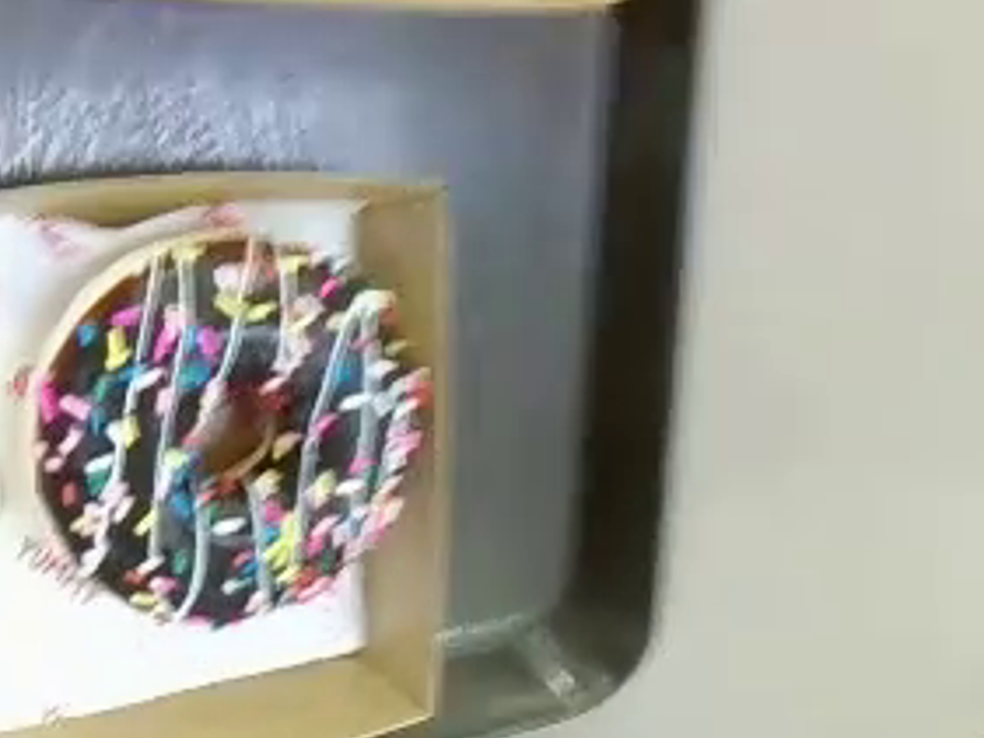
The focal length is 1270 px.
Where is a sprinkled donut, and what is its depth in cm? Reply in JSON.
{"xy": [225, 400], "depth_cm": 27.4}
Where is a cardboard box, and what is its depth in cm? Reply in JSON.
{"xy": [246, 725], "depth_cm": 32.2}
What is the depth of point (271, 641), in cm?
33.6
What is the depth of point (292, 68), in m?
0.304
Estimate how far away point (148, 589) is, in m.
0.278
